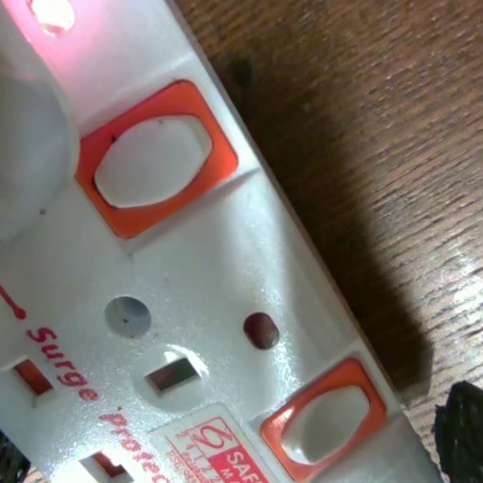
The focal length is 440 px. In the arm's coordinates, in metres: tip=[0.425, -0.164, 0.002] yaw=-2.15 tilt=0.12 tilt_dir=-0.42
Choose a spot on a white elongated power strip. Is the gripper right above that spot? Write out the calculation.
White elongated power strip: at (86, 334)
Where the gripper would land: (238, 399)
Error right in the picture ≈ -0.023 m
Error up in the picture ≈ 0.027 m
Picture right, in the arm's axes = (cos(yaw), sin(yaw)) = (cos(-2.15), sin(-2.15)) = (-0.547, -0.837)
Picture up, in the arm's axes = (-sin(yaw), cos(yaw)) = (0.837, -0.547)
Move = error right × picture right + error up × picture up = -0.023 × (-0.547, -0.837) + 0.027 × (0.837, -0.547) = (0.035, 0.004) m
Target = tip + move = (0.425, -0.164) + (0.035, 0.004) = (0.460, -0.160) m
Length of the move = √(0.035² + 0.004²) = 0.035 m
Lined up (within 0.02 m)? 0.035 ≥ 0.02, so no
